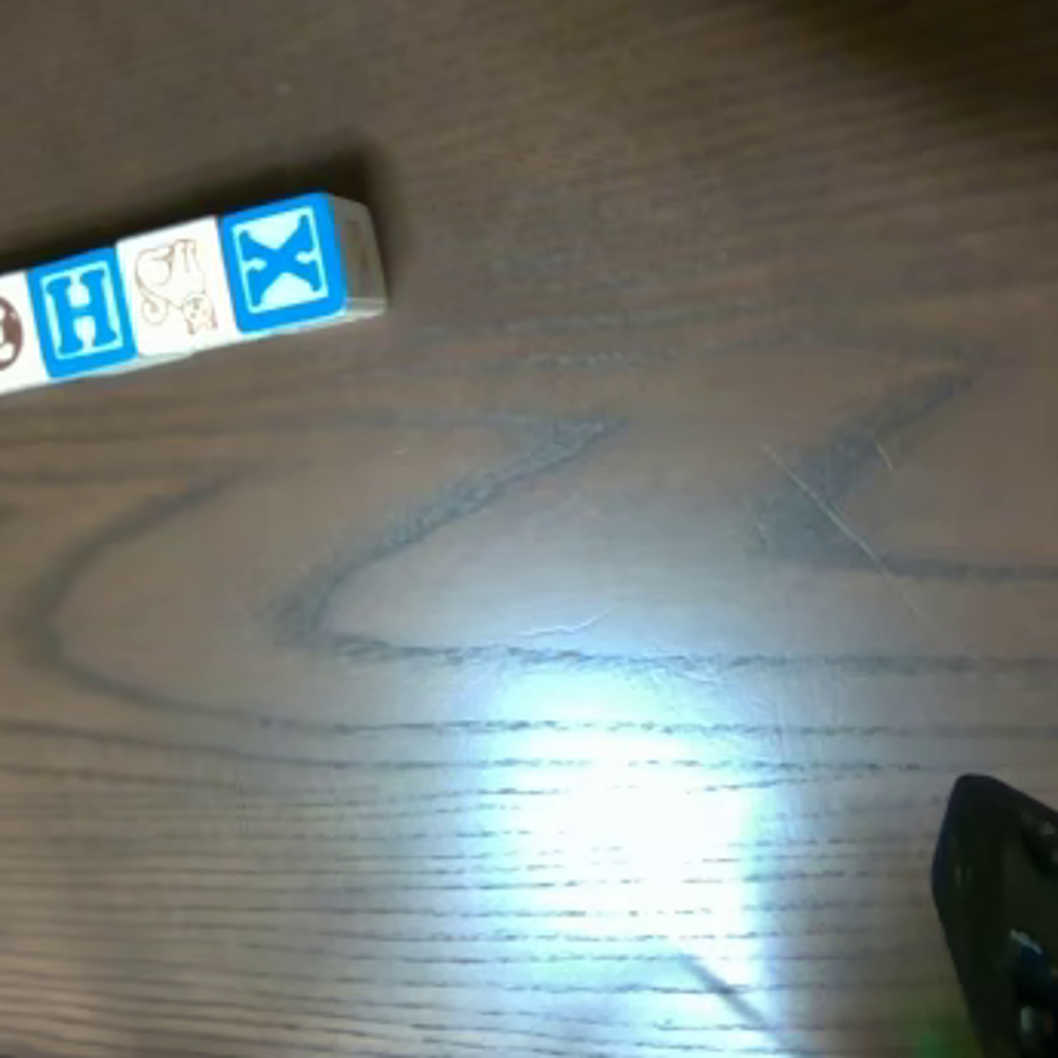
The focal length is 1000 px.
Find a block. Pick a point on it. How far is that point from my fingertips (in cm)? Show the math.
Where the fingertips would meet: pixel (421, 867), depth ≈ 9.5 cm
Block: pixel (299, 243), depth ≈ 23.8 cm
Forward = object depth − fingertip depth = 23.8 − 9.5 = 14.3 cm
Right of the fingertips ≈ -3.0 cm
Down from the fingertips ≈ -9.7 cm
Distance = √(forward² + right² + down²) = √(14.3² + (-3.0)² + (-9.7)²) = 17.5 cm
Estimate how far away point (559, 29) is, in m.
0.240
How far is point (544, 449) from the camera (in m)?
0.258
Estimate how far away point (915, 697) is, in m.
0.239
